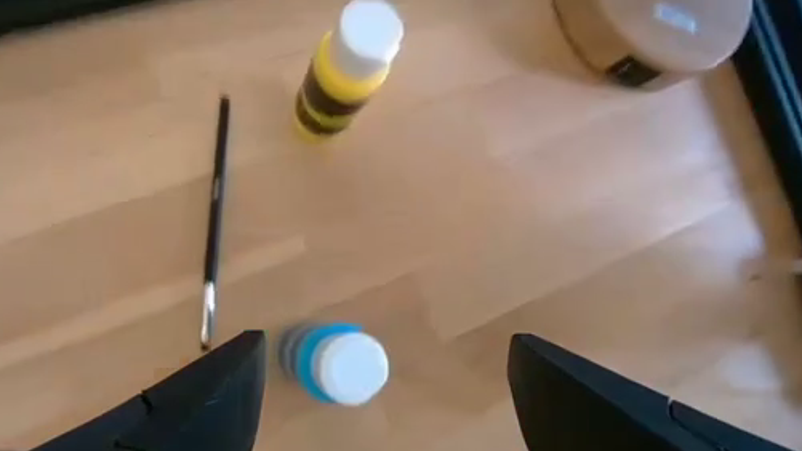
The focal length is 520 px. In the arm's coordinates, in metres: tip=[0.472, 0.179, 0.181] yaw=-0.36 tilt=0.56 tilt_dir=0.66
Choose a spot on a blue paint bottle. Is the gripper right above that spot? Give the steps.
Blue paint bottle: at (336, 365)
Spot straight below the gripper: (254, 338)
Gap right in the image ≈ 0.016 m
Gap up in the image ≈ -0.008 m
Image right, in the arm's axes = (cos(yaw), sin(yaw)) = (cos(-0.36), sin(-0.36)) = (0.936, -0.352)
Image up, in the arm's axes = (-sin(yaw), cos(yaw)) = (0.352, 0.936)
Move = gap right · image right + gap up · image up = 0.016 · (0.936, -0.352) + (-0.008) · (0.352, 0.936) = (0.012, -0.013) m
New position = tip + move = (0.472, 0.179) + (0.012, -0.013) = (0.484, 0.166) m
Length of the move = √(0.012² + (-0.013)²) = 0.018 m
Lined up (within 0.02 m)? 0.018 < 0.02, so yes
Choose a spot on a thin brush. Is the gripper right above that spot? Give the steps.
Thin brush: at (213, 219)
Spot straight below the gripper: (254, 338)
Gap right in the image ≈ -0.023 m
Gap up in the image ≈ 0.064 m
Image right, in the arm's axes = (cos(yaw), sin(yaw)) = (cos(-0.36), sin(-0.36)) = (0.936, -0.352)
Image up, in the arm's axes = (-sin(yaw), cos(yaw)) = (0.352, 0.936)
Move = gap right · image right + gap up · image up = -0.023 · (0.936, -0.352) + 0.064 · (0.352, 0.936) = (0.001, 0.068) m
New position = tip + move = (0.472, 0.179) + (0.001, 0.068) = (0.473, 0.247) m
Length of the move = √(0.001² + 0.068²) = 0.068 m
Lined up (within 0.02 m)? 0.068 ≥ 0.02, so no
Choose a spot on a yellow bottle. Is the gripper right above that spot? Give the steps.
Yellow bottle: at (346, 69)
Spot straight below the gripper: (254, 338)
Gap right in the image ≈ 0.025 m
Gap up in the image ≈ 0.115 m
Image right, in the arm's axes = (cos(yaw), sin(yaw)) = (cos(-0.36), sin(-0.36)) = (0.936, -0.352)
Image up, in the arm's axes = (-sin(yaw), cos(yaw)) = (0.352, 0.936)
Move = gap right · image right + gap up · image up = 0.025 · (0.936, -0.352) + 0.115 · (0.352, 0.936) = (0.064, 0.099) m
New position = tip + move = (0.472, 0.179) + (0.064, 0.099) = (0.536, 0.278) m
Length of the move = √(0.064² + 0.099²) = 0.118 m
Lined up (within 0.02 m)? 0.118 ≥ 0.02, so no
